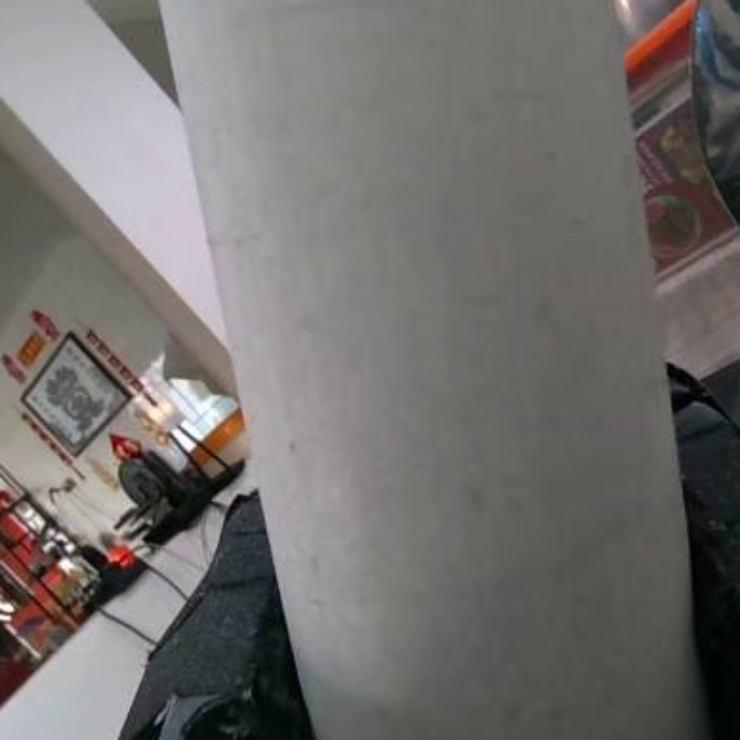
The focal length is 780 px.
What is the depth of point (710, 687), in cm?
6.4
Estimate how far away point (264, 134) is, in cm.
5.6
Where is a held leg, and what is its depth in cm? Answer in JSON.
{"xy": [449, 384], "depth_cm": 5.4}
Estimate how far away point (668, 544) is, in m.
0.06
